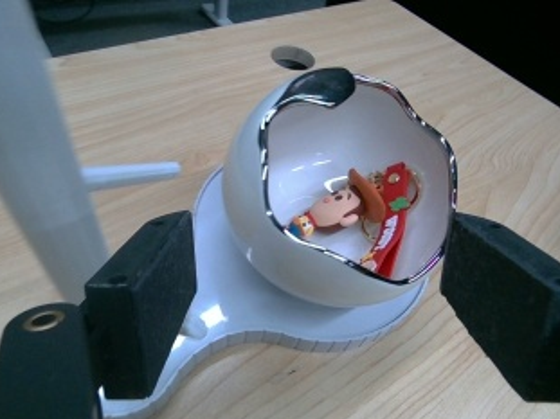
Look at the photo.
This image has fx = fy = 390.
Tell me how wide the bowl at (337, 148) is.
120 mm

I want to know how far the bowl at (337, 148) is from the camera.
264 mm

